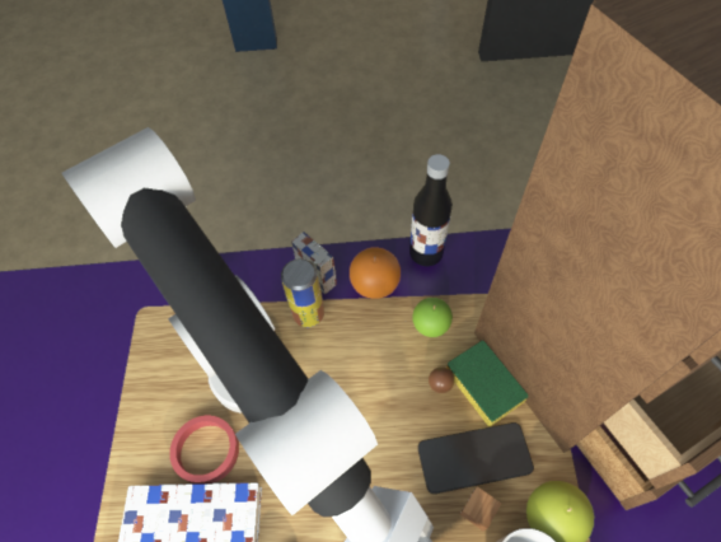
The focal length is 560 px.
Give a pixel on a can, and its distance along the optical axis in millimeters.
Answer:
(303,291), 810 millimeters

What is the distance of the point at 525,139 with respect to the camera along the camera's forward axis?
93.03 inches

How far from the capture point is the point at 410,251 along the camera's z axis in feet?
3.198

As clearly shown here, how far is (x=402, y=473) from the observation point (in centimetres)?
79.4

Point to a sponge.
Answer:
[487,383]

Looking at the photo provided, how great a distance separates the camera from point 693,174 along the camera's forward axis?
1.293ft

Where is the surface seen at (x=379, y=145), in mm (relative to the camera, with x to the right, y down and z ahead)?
(81, -526, 2366)

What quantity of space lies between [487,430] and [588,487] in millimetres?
156

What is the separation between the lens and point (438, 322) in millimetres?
857

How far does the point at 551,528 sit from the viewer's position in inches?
27.18

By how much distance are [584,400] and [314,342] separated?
1.365 feet

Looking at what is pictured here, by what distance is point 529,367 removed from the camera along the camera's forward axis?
0.774 metres

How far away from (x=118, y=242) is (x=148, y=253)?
5.6cm

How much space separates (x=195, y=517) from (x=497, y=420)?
0.444 meters

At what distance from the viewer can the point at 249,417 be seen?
0.514 metres

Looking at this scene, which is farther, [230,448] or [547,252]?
[230,448]

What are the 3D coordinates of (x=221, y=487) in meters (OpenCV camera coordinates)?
(-0.189, 0.296, 0.763)

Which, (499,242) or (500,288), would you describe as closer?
(500,288)

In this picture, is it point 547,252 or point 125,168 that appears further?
point 547,252
